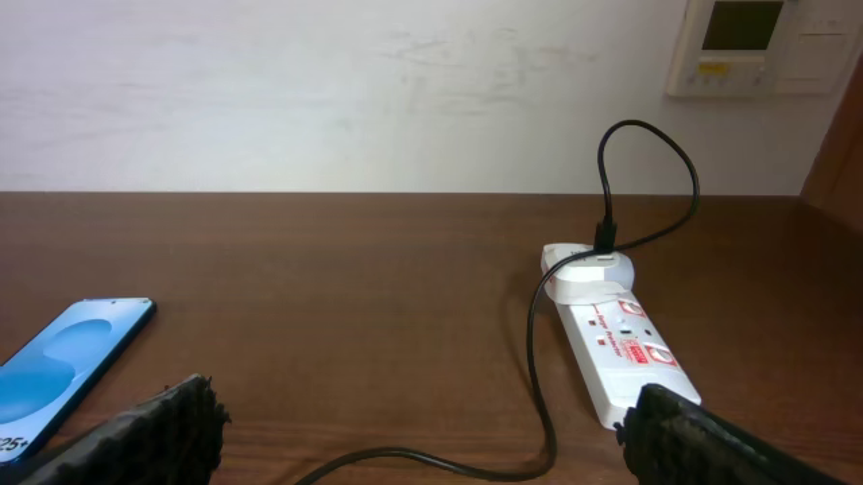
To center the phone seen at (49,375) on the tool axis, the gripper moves 27.3 cm to the left and 14.6 cm down.
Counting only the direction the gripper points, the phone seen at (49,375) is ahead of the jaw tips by 17.0 cm.
